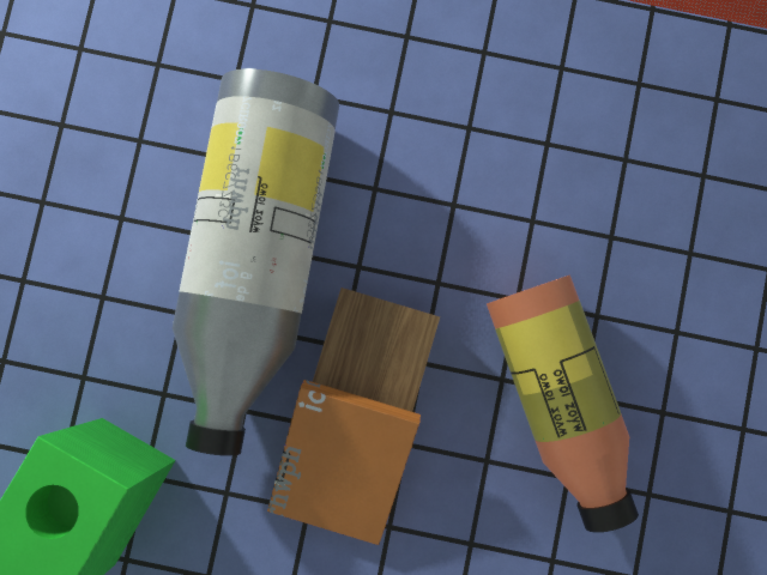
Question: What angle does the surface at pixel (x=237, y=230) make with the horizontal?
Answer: 3 deg

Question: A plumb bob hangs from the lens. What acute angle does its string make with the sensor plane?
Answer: 86 deg

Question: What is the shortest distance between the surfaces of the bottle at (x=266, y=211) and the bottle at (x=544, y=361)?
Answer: 4 inches

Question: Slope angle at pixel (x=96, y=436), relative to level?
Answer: 90 deg

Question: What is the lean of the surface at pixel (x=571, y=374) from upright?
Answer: 88 deg

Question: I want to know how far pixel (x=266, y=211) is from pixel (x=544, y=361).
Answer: 7 inches

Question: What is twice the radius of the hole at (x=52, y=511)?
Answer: 1 inch

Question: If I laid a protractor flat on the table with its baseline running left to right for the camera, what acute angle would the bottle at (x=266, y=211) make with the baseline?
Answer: 80 deg

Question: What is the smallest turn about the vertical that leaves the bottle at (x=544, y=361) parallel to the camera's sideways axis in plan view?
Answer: 71 deg

